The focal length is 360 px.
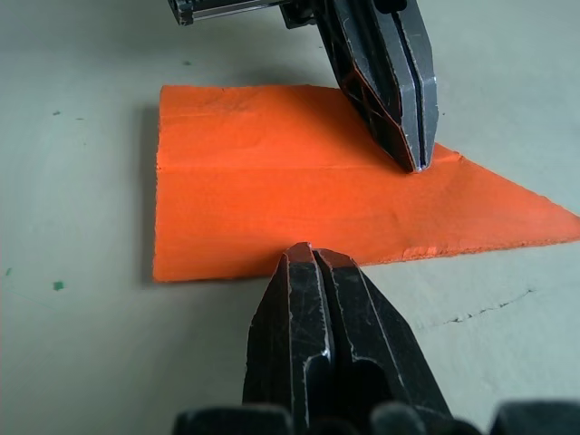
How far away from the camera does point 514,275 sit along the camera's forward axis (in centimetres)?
11.2

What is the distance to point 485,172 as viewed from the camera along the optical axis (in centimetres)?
13.0

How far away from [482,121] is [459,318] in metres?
0.088

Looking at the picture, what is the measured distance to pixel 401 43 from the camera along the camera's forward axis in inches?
4.41

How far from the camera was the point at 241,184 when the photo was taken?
0.116 metres

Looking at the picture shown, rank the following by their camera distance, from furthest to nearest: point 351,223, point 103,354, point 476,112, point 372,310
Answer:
point 476,112, point 351,223, point 103,354, point 372,310

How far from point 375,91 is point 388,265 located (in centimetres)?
5.5

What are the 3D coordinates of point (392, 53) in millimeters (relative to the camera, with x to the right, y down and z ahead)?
(32, -50, 109)

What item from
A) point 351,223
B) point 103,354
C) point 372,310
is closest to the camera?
point 372,310

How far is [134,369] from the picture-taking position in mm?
91

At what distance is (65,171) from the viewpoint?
122 millimetres

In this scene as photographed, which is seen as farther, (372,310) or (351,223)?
(351,223)

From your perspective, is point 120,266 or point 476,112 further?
point 476,112

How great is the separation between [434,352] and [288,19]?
0.130 metres

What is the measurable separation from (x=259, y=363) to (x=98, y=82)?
5.40 inches

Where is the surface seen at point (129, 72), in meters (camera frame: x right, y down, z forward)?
(-0.068, -0.060, 0.149)

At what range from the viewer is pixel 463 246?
11.2 cm

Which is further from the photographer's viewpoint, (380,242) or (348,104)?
(348,104)

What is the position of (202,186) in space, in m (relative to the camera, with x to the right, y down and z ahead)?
(-0.028, -0.009, 0.115)

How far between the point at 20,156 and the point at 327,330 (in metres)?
0.126

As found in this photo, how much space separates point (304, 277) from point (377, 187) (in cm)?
6.0

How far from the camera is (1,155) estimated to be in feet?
0.407

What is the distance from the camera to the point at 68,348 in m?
0.092
